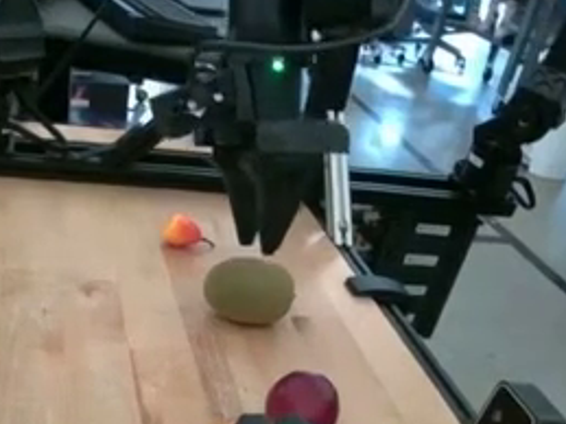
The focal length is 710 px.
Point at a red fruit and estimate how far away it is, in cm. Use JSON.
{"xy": [304, 396], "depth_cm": 43.8}
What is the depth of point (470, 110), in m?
4.743
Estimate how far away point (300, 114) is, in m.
0.511
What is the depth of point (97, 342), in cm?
52.0
